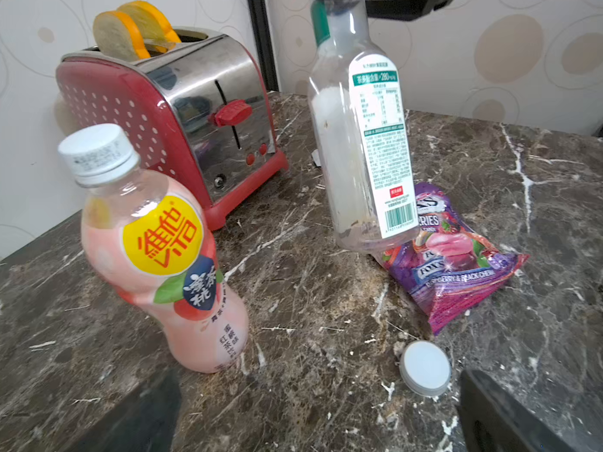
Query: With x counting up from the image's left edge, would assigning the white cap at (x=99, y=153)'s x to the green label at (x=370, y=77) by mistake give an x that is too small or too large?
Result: too small
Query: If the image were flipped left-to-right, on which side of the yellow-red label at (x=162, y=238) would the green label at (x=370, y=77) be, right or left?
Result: left
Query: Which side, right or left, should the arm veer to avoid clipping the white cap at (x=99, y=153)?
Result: right
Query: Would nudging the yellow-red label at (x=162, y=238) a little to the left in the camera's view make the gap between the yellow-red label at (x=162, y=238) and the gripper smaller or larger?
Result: larger
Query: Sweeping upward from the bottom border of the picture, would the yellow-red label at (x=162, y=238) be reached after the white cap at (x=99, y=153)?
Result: no
